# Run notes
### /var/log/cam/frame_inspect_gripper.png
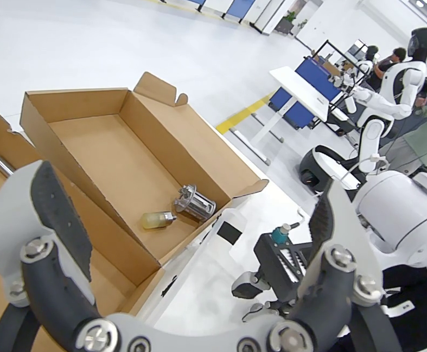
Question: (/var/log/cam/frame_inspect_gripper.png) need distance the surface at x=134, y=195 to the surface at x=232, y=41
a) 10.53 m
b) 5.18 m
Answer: b

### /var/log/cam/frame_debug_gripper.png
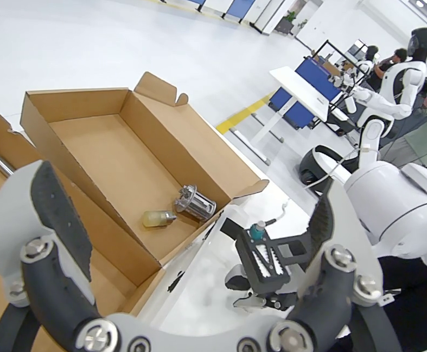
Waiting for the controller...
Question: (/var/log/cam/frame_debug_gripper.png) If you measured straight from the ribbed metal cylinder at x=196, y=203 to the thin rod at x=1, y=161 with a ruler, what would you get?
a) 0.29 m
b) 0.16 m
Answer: a

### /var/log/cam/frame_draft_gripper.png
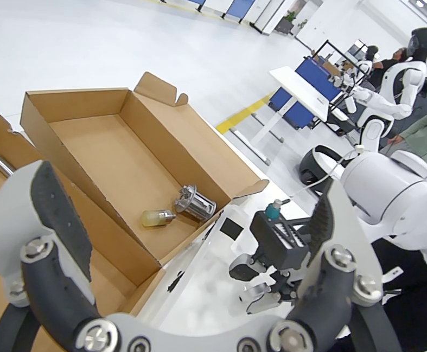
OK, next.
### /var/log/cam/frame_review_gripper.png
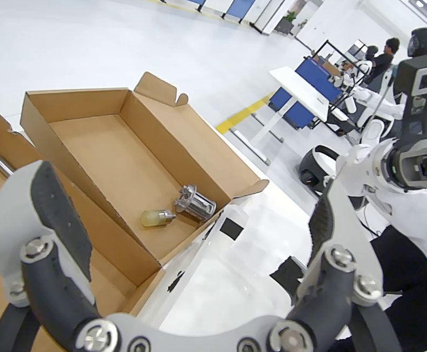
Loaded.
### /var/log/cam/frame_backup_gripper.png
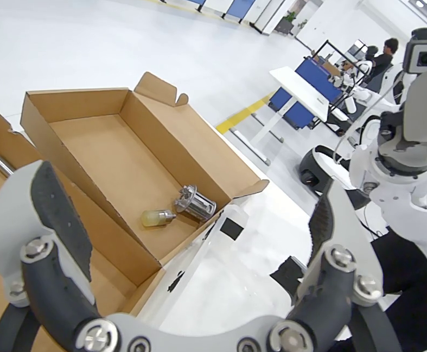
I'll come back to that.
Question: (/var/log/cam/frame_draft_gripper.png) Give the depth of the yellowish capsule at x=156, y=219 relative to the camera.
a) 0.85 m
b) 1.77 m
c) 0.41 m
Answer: c

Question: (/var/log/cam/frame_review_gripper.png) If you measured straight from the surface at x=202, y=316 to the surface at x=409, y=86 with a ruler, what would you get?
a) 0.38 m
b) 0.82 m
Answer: a

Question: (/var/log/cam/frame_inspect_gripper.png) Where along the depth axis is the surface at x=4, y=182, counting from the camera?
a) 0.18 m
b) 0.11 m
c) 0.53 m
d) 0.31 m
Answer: d

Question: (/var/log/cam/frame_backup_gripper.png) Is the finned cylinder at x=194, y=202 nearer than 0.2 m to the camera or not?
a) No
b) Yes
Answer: a

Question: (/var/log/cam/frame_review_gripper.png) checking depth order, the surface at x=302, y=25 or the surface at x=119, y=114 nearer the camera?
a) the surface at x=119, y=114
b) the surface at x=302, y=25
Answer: a

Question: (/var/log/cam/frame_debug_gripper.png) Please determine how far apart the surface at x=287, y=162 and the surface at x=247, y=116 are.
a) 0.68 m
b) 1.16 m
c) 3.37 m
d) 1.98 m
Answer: a

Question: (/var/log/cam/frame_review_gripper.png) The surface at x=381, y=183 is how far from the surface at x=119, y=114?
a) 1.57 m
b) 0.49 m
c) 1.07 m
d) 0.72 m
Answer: b

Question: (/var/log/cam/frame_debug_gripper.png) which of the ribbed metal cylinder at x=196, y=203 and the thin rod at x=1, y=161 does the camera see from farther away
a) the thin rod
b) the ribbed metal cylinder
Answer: b

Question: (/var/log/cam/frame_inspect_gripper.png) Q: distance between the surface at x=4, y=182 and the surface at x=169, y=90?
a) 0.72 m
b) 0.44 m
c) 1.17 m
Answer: b

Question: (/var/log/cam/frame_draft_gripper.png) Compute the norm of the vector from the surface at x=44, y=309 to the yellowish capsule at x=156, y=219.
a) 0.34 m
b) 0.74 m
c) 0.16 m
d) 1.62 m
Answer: a

